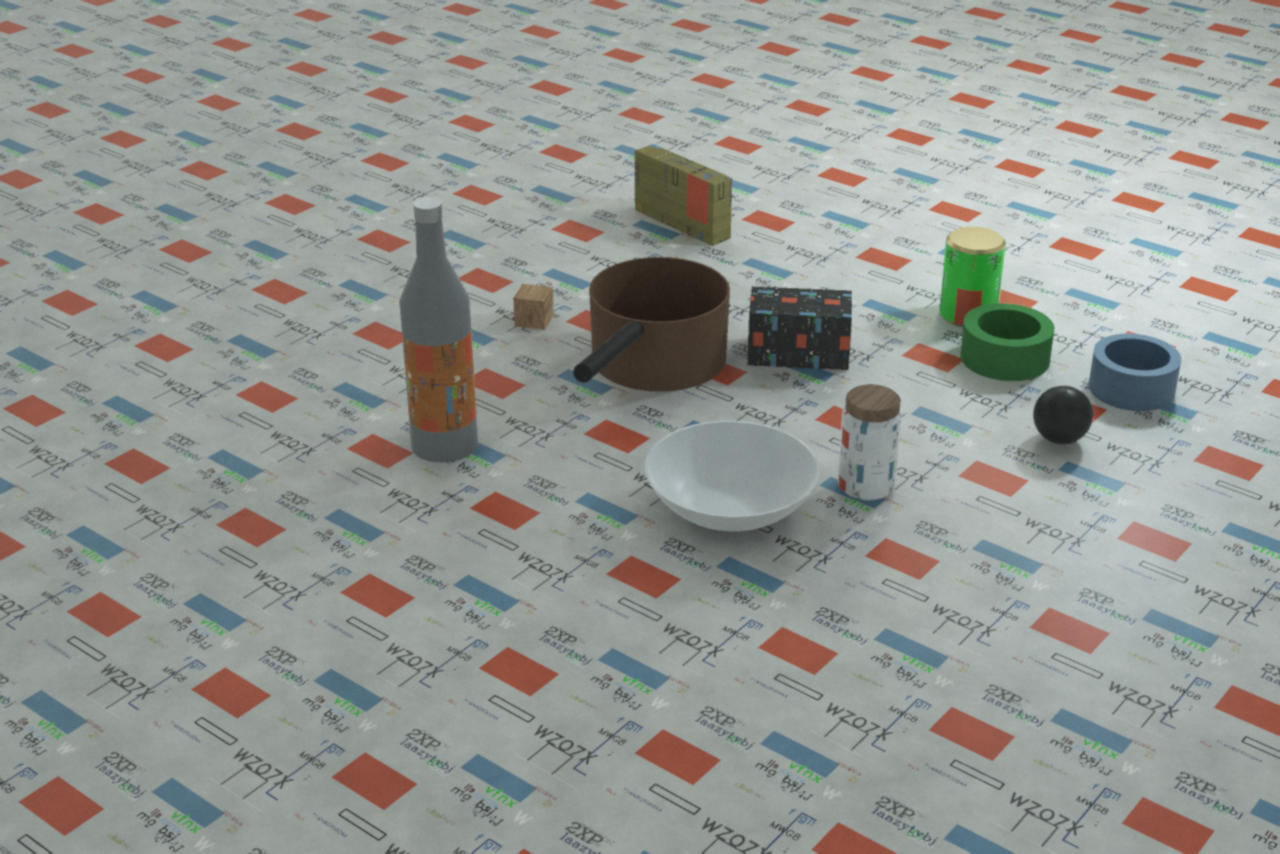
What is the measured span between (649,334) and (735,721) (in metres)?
0.60

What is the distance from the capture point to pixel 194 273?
2.42 meters

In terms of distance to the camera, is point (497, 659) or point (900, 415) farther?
point (900, 415)

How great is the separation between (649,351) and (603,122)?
32.72 inches

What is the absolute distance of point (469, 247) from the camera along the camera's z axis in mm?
2482

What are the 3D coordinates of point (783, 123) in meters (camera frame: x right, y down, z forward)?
(0.226, -0.478, 2.850)

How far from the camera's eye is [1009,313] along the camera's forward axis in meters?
2.23

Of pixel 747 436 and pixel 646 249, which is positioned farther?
pixel 646 249

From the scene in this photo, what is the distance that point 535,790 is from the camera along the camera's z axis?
1.58 meters

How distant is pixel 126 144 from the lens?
9.139 ft

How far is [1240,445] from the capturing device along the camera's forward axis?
205.2 centimetres

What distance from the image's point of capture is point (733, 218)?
2.56 meters

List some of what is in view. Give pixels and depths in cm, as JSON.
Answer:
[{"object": "box", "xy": [799, 328], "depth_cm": 217.2}]

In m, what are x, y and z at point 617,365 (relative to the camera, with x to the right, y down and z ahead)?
(-0.027, -0.073, 2.155)

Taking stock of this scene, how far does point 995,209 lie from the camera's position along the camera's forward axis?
2581mm

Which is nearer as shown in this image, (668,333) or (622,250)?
(668,333)

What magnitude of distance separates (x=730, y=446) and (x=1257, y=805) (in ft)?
2.26

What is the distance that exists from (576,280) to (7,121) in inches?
42.09
